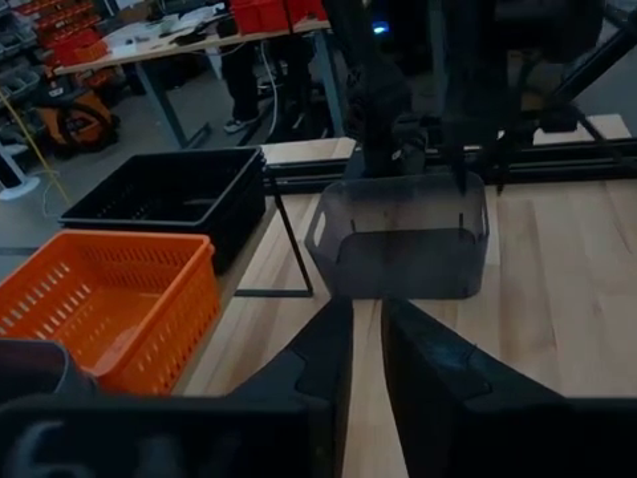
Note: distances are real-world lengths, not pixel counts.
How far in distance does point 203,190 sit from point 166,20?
3.044m

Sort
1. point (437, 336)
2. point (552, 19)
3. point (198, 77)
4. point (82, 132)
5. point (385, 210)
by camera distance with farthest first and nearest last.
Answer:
point (198, 77), point (82, 132), point (385, 210), point (552, 19), point (437, 336)

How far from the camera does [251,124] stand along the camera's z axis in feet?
10.969

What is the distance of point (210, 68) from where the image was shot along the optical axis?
4.447 metres

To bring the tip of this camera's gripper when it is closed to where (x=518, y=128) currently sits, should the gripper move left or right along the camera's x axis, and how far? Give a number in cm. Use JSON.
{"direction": "right", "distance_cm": 17.9}

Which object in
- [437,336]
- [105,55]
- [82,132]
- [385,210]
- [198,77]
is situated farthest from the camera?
[198,77]

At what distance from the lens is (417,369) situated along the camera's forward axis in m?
0.076

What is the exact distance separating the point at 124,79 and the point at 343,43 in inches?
179.07

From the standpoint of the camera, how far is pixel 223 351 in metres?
0.497

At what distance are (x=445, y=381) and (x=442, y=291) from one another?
432 mm

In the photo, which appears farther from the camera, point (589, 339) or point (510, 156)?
point (510, 156)

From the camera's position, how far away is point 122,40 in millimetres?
2791

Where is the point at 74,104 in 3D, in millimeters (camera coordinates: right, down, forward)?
(-2044, -1131, 3671)

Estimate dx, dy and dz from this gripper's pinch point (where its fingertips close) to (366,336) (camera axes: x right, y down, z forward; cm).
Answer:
(3.9, 8.6, 35.7)

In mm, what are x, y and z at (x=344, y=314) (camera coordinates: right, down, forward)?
(6, 16, 91)

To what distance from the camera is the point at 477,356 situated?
0.233 feet

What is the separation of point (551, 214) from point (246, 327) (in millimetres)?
420

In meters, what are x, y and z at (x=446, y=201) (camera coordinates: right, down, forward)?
(0.167, -0.049, 0.553)

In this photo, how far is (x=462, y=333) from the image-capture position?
443mm

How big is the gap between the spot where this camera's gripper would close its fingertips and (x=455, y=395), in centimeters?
4.9

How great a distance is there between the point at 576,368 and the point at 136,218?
0.442 metres

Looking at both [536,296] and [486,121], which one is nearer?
[486,121]

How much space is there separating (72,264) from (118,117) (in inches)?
177.33

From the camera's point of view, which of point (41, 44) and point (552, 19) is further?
point (41, 44)

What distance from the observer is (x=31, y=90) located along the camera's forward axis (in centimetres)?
369.7

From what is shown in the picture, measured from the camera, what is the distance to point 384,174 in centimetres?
65.8

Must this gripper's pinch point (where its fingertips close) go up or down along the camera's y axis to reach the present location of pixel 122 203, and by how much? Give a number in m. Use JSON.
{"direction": "up", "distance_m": 0.054}
